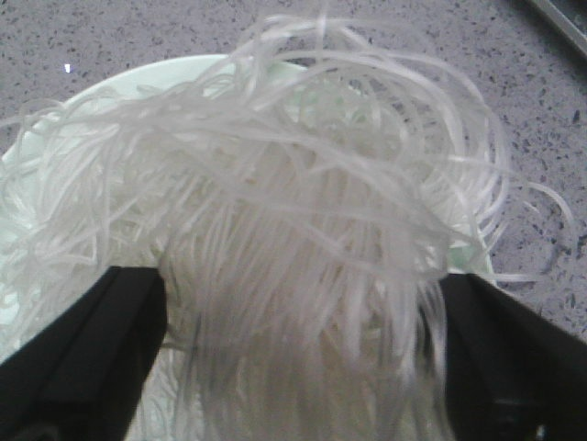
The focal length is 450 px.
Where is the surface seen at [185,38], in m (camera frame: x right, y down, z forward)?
(-0.047, -0.070, 0.196)

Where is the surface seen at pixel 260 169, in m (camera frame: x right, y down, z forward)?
(-0.009, -0.008, 0.121)

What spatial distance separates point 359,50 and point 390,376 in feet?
0.472

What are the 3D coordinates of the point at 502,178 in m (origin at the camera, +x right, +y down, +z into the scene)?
(0.083, -0.009, 0.181)

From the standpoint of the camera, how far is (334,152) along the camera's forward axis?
0.122m

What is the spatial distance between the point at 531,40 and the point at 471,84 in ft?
0.115

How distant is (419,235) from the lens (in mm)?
111

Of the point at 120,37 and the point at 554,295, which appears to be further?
the point at 120,37

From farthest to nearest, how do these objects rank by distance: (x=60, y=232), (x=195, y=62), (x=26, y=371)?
1. (x=195, y=62)
2. (x=60, y=232)
3. (x=26, y=371)

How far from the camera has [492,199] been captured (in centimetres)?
17.7

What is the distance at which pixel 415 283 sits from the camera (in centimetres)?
9.8

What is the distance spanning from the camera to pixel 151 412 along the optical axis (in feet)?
0.365

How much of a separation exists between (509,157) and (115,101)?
0.154 meters

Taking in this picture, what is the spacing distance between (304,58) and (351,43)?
2.6 cm

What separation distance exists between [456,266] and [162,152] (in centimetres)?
9.6

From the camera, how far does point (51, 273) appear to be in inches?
5.33

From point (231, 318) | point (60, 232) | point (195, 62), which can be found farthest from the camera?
point (195, 62)

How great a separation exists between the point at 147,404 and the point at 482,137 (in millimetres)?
152

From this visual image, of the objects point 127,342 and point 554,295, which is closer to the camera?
point 127,342

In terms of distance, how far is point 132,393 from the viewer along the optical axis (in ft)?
0.284

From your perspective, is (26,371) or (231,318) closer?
(26,371)

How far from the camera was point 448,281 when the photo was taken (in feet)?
0.327

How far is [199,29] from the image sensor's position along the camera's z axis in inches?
7.75
